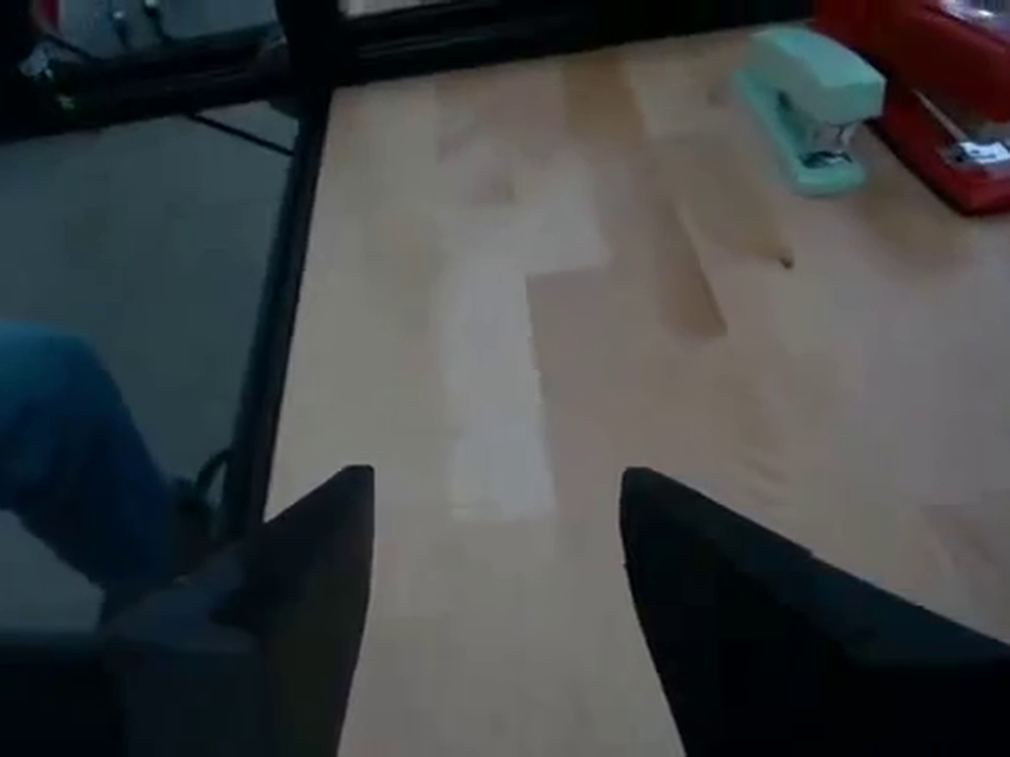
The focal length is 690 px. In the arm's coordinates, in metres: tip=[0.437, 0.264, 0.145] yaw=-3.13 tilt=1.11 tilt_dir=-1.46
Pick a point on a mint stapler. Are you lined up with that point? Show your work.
Mint stapler: at (813, 95)
Where the gripper would land if lowered straight down: (551, 747)
Gap right in the image ≈ 0.163 m
Gap up in the image ≈ 0.271 m
Image right, in the arm's axes = (cos(yaw), sin(yaw)) = (cos(-3.13), sin(-3.13)) = (-1.000, -0.012)
Image up, in the arm's axes = (-sin(yaw), cos(yaw)) = (0.012, -1.000)
Move = gap right · image right + gap up · image up = 0.163 · (-1.000, -0.012) + 0.271 · (0.012, -1.000) = (-0.160, -0.273) m
Goal = tip + move = (0.437, 0.264) + (-0.160, -0.273) = (0.277, -0.009) m
Length of the move = √((-0.160)² + (-0.273)²) = 0.316 m
Lined up (within 0.02 m)? 0.316 ≥ 0.02, so no
